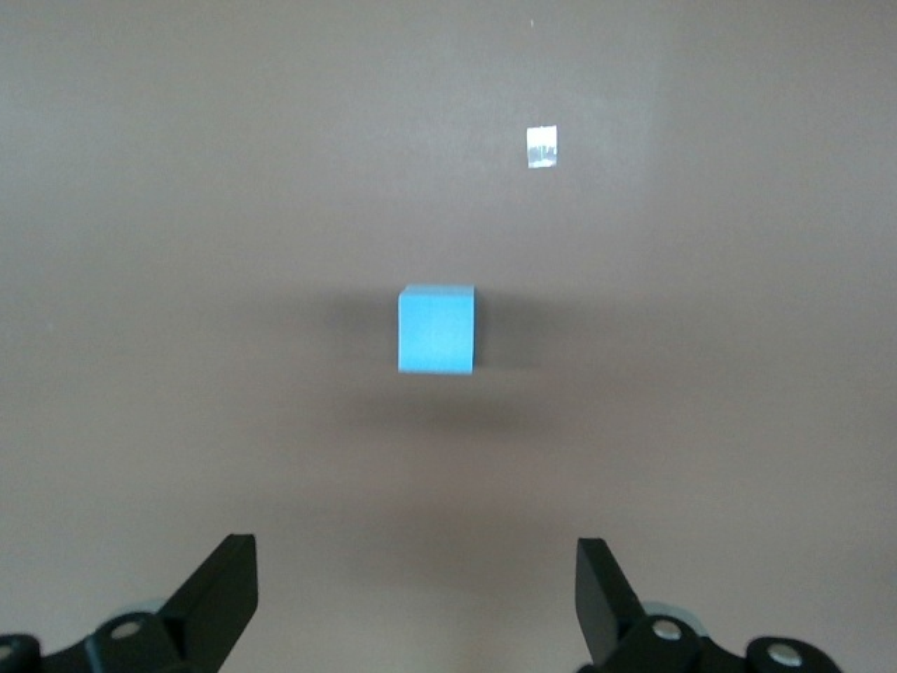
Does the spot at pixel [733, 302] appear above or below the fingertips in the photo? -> above
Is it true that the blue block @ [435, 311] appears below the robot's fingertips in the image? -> no
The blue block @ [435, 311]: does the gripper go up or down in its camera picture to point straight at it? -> up
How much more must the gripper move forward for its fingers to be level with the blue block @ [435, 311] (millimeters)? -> 266 mm
